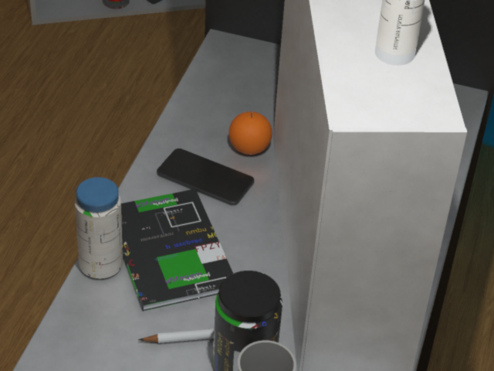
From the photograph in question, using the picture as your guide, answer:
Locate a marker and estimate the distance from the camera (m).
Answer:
[181, 336], 1.685 m

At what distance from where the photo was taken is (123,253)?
70.78 inches

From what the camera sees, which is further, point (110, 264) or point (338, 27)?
point (110, 264)

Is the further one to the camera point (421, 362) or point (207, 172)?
point (421, 362)

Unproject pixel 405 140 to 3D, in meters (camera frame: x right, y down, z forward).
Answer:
(0.180, -0.051, 1.356)

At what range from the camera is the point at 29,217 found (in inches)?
121.65

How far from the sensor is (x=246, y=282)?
157.6 cm

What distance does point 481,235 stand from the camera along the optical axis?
3123mm

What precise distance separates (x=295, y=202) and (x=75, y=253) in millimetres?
1415

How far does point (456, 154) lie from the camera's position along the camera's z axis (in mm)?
1376

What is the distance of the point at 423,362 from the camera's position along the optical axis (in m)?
2.68

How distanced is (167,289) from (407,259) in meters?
0.41

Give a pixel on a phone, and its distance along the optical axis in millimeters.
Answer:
[205, 176], 1935 millimeters

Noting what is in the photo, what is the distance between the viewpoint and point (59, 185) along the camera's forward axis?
10.447 ft

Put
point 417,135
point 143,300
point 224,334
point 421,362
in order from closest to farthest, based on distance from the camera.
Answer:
point 417,135
point 224,334
point 143,300
point 421,362

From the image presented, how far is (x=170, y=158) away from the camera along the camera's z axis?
1963mm

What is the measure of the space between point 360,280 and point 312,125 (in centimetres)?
20.6

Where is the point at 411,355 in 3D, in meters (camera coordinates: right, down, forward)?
(0.224, 0.232, 1.625)

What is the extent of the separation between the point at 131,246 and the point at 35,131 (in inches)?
63.11
